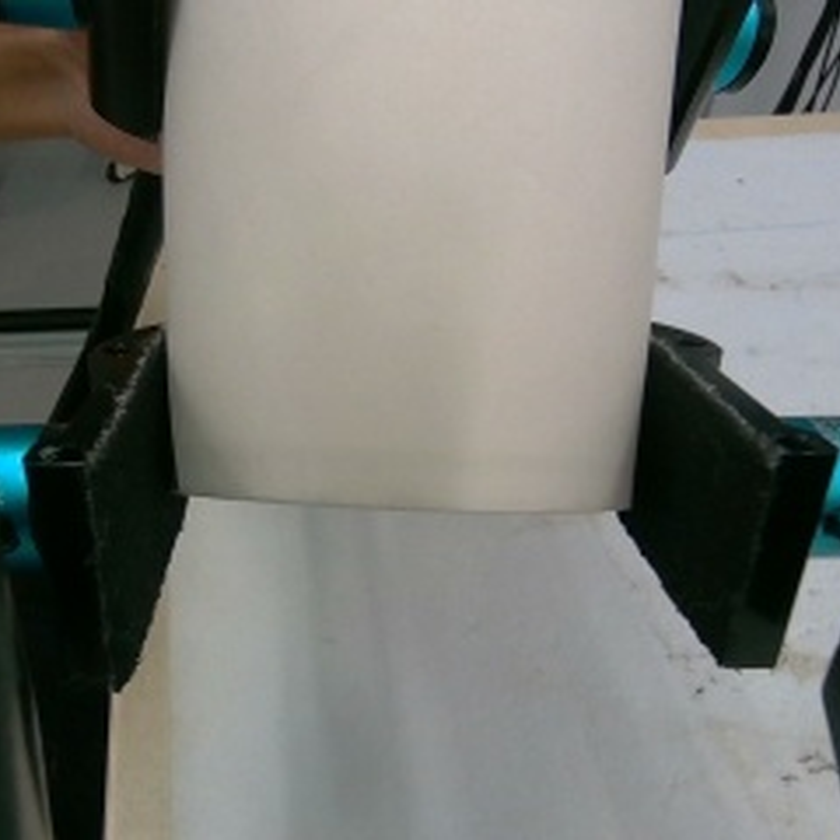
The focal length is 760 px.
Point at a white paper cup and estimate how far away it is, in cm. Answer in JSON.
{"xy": [414, 145], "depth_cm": 8.0}
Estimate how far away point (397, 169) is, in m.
0.080
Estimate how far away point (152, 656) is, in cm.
21.7
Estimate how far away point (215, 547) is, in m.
0.248
